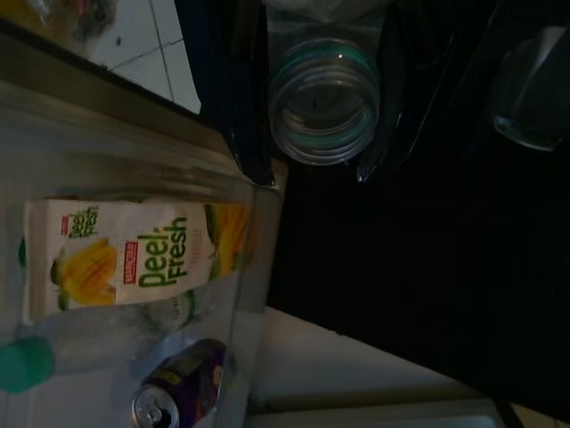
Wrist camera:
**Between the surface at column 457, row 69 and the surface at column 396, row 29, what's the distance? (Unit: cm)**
approx 1.4 centimetres

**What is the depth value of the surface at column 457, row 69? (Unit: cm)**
Looks like 6.7 centimetres.

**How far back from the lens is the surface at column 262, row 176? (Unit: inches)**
About 3.8 inches from the camera.

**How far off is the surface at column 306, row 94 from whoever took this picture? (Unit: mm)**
Around 86 millimetres.

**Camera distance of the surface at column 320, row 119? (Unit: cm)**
About 9.2 centimetres from the camera.

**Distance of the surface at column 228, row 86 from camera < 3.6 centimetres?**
no

